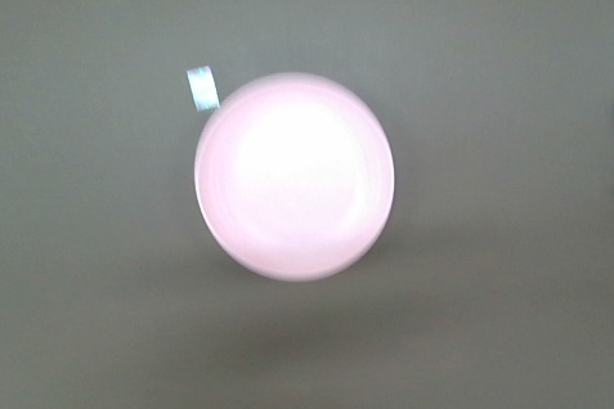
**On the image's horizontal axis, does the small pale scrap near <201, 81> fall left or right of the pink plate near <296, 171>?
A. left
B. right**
A. left

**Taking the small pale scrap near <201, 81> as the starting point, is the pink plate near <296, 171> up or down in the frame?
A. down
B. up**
A. down

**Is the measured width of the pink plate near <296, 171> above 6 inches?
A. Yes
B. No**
A. Yes

